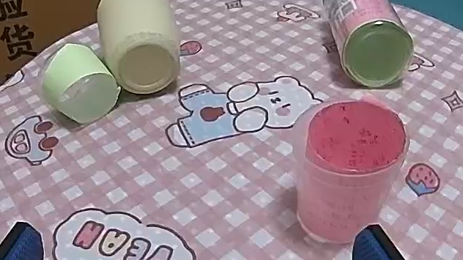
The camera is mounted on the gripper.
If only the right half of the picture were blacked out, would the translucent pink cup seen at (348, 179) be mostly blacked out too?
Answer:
yes
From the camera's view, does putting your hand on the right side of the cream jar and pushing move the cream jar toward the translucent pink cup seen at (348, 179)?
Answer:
no
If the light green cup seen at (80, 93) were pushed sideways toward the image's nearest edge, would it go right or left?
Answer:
left
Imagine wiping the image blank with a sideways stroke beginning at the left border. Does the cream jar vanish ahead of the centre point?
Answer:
yes
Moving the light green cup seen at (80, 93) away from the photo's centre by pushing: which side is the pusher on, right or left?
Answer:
right
